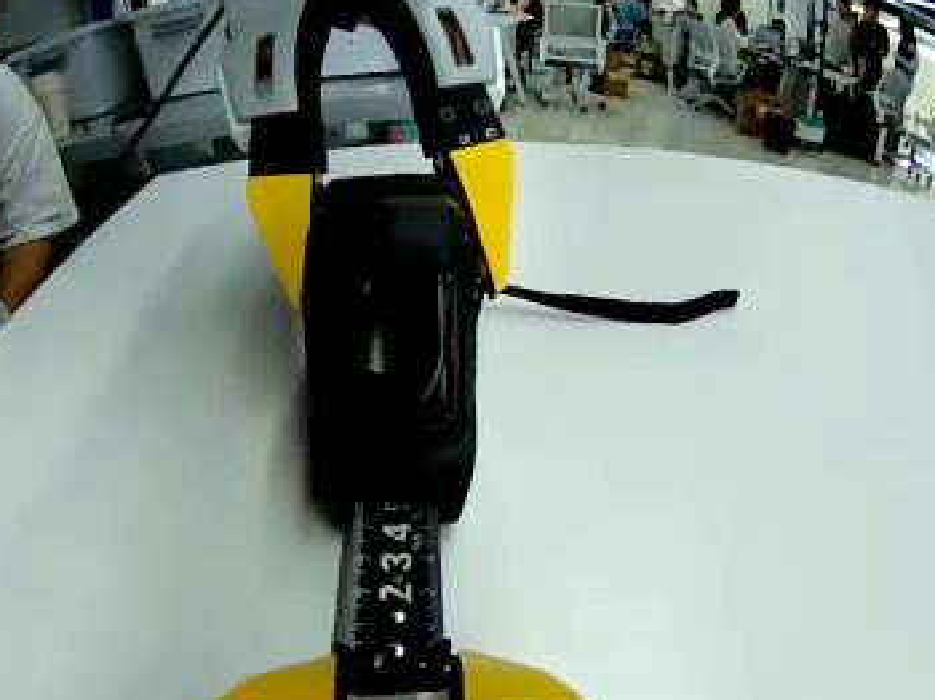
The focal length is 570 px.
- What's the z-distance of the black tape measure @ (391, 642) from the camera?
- 5 inches.
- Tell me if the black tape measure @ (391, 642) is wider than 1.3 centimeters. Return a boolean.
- True
